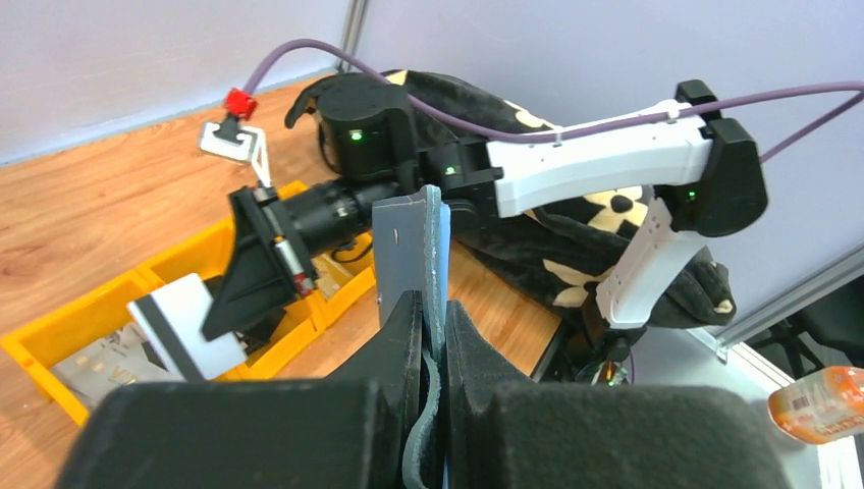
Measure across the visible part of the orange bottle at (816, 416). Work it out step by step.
Actual size ~ 12.6 cm
Opposite edges: (816, 372), (816, 443)
Size in pixels = 443 - 372 = 71 px
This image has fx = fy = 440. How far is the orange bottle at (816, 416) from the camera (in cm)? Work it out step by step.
Distance from the camera = focal length * actual size / size in pixels = 440 * 12.6 / 71 = 78.1 cm
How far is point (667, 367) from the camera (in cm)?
78.3
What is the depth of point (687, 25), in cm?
67.3
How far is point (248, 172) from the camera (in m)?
0.705
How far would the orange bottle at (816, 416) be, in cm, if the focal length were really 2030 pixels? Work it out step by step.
Distance from the camera = focal length * actual size / size in pixels = 2030 * 12.6 / 71 = 360.3 cm
